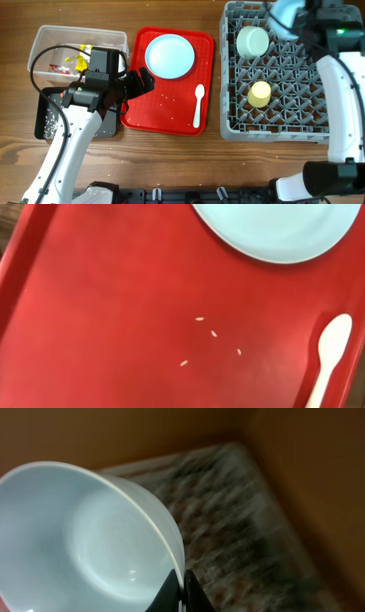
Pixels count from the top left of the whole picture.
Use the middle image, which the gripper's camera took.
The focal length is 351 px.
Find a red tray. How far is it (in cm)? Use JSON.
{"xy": [84, 319], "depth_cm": 24.1}
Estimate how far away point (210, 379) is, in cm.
28.6
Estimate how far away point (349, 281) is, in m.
0.345
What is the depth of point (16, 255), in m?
0.211
